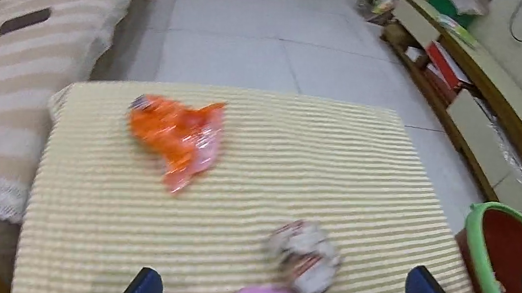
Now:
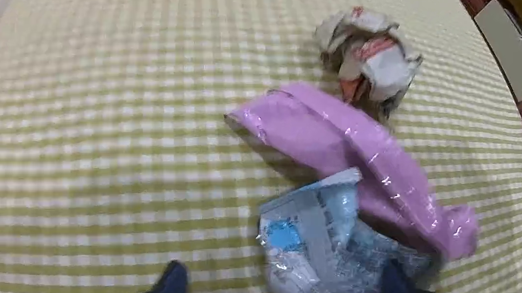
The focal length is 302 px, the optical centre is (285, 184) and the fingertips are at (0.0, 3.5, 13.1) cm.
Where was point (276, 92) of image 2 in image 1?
out of view
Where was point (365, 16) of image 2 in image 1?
[302, 235]
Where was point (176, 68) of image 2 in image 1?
[177, 269]
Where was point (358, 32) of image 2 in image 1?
[295, 252]
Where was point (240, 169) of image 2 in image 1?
out of view
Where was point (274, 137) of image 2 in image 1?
out of view
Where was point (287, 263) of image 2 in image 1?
out of view
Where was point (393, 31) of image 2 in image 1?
[320, 249]
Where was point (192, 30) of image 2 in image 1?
[185, 236]
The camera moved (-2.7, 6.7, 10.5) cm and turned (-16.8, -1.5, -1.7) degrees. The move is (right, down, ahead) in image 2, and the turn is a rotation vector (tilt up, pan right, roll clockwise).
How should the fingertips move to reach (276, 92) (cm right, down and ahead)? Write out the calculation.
Same point in image 1: out of view, so can't triangulate
Estimated depth ≈ 14.5 cm
Right of the camera ≈ -0.4 cm
Down from the camera ≈ -4.6 cm
Offset = (right, down, depth) - fingertips = (-0.4, -4.6, 14.5) - (0.0, 3.5, 13.1) = (-0.4, -8.1, 1.4) cm
Would the fingertips close on that exact spot? no
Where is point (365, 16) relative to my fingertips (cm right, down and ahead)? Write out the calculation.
Same point in image 1: (302, 235)
Lens distortion: too large to triangulate
Estimated depth ≈ 15.1 cm
Right of the camera ≈ 4.6 cm
Down from the camera ≈ -9.7 cm
Offset = (right, down, depth) - fingertips = (4.6, -9.7, 15.1) - (0.0, 3.5, 13.1) = (4.6, -13.2, 2.0) cm
Would the fingertips close on that exact spot? no
